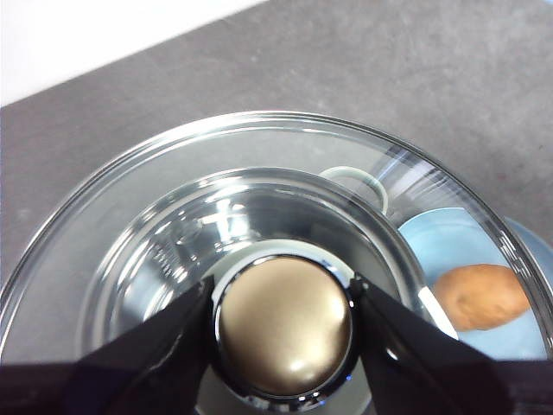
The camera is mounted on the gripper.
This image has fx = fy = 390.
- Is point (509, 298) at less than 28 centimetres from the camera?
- No.
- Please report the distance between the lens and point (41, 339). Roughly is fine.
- 44 centimetres.
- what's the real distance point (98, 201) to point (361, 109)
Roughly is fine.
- 49 centimetres.
